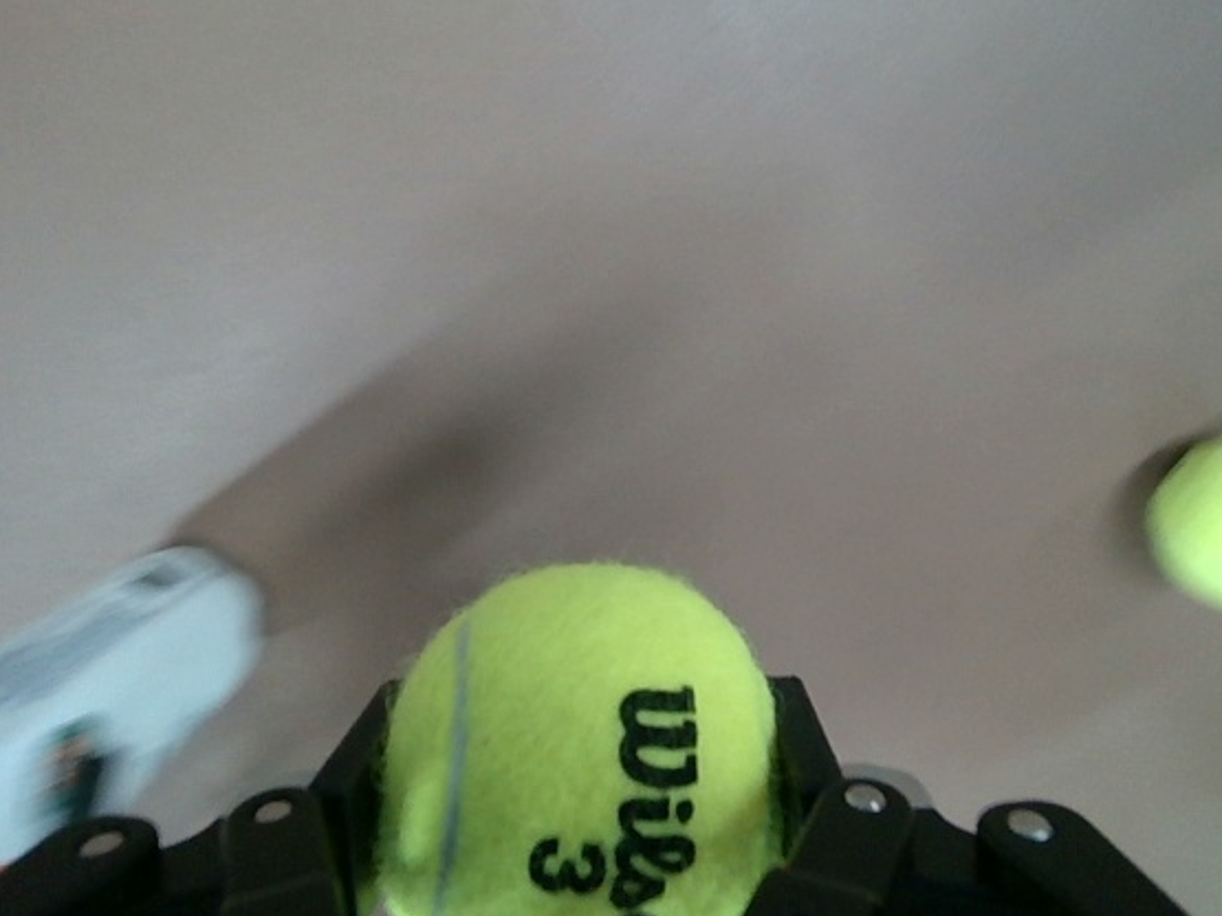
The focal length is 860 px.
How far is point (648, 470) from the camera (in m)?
0.37
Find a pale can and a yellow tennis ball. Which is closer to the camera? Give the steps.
Pale can: at (78, 718), depth: about 28.6 cm
Yellow tennis ball: at (577, 751), depth: about 11.4 cm
Comparison: 11.4 < 28.6
Answer: yellow tennis ball
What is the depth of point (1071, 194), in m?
0.33
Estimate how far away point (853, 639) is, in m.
0.40
